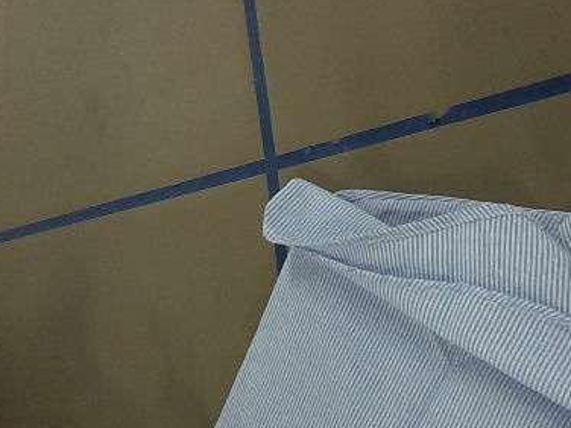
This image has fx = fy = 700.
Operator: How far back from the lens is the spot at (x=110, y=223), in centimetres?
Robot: 59.3cm.
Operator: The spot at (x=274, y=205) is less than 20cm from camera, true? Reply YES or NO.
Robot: NO.
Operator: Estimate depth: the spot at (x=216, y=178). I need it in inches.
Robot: 20.6in.
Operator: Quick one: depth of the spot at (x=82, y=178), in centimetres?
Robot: 61.7cm.
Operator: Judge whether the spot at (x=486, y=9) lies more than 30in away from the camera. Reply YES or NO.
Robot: NO.
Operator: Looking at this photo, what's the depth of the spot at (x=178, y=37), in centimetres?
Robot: 55.2cm.
